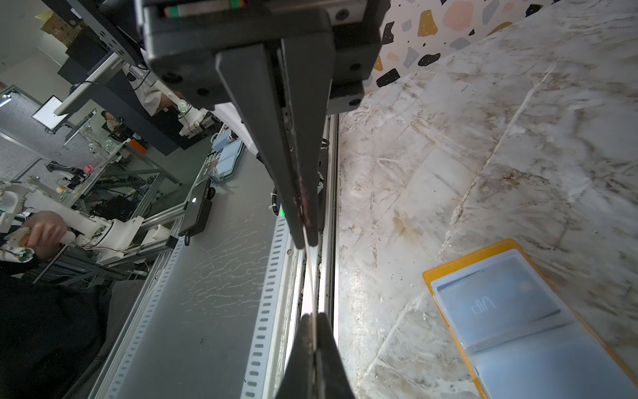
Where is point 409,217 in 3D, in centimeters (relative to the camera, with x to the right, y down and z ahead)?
(14.0, 2.8, 33.0)

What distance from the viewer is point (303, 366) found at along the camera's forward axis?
0.066 meters

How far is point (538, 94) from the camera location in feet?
1.077

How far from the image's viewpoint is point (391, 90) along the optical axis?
0.515 metres

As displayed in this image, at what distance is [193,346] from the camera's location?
1.336 feet

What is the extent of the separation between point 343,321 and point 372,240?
0.373 ft

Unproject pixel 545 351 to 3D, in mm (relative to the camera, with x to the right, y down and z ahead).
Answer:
(200, 124, 193)

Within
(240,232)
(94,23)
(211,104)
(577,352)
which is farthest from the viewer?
(240,232)

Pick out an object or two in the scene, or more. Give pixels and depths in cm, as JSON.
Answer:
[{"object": "teal VIP credit card", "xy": [494, 300], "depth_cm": 22.6}, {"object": "mustard-yellow card holder", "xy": [435, 272], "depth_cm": 26.8}]

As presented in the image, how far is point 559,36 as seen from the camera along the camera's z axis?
1.192 feet

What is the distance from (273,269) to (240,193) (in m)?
0.275

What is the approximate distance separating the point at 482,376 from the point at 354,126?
43.9 cm

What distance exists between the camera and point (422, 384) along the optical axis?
227 mm

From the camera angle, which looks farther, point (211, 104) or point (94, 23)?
point (94, 23)

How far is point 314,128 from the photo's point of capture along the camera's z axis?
0.293 feet

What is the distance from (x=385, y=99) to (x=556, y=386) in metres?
0.483

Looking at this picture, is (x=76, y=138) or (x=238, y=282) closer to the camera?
(x=238, y=282)

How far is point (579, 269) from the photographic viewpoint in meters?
0.214
